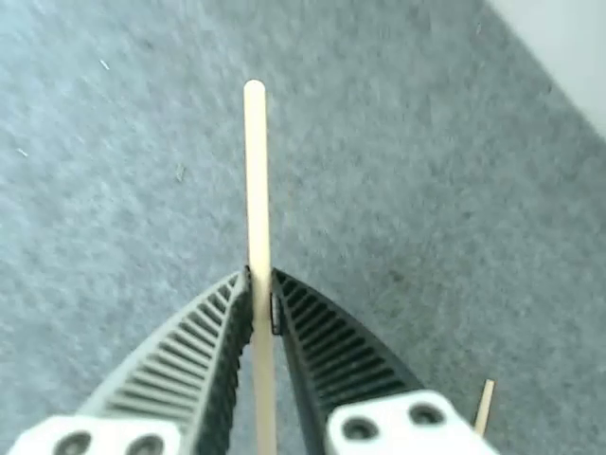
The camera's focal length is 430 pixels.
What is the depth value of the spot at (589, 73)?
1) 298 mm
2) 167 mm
1)
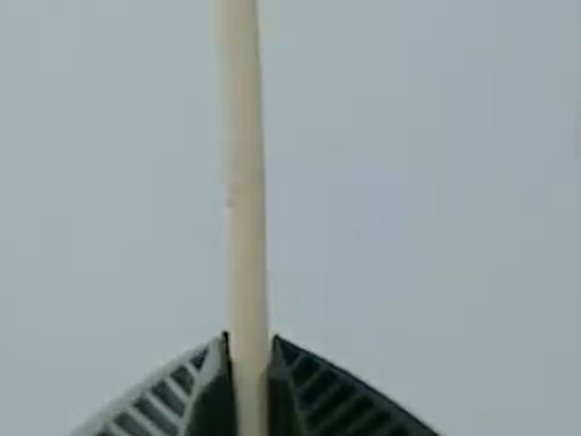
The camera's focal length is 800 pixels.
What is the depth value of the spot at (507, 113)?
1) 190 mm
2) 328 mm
2)
